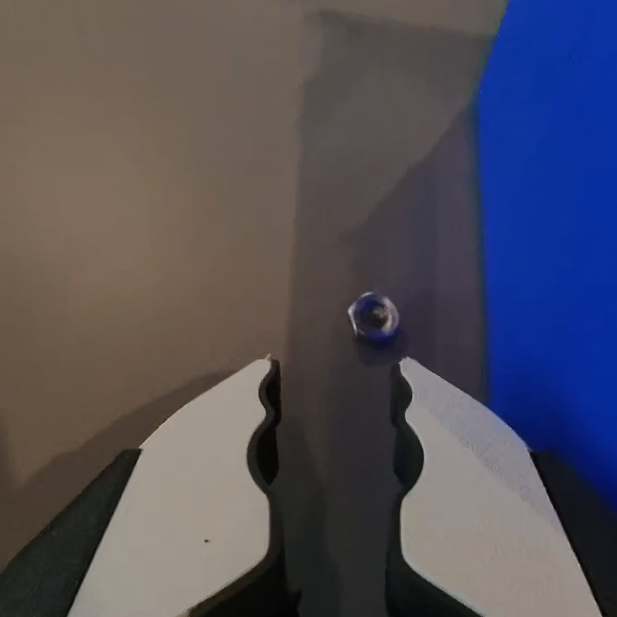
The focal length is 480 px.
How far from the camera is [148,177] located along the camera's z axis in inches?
7.50

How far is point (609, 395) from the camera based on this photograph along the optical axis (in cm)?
8.9

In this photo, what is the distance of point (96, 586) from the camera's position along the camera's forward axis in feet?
0.203

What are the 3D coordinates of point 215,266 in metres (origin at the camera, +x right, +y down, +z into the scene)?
(-0.032, -0.012, 0.177)

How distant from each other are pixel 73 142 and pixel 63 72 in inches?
1.26

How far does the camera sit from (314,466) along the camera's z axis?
5.78 inches

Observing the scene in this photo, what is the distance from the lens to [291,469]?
146 mm

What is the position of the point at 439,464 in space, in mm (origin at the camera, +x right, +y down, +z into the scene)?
(24, 29, 83)

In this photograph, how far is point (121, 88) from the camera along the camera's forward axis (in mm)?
207

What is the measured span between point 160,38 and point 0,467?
174 mm

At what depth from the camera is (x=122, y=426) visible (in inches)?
5.84

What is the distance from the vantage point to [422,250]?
18.7 centimetres

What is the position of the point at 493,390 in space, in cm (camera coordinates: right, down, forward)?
(6.2, 2.8, 15.3)

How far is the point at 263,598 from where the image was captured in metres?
0.064
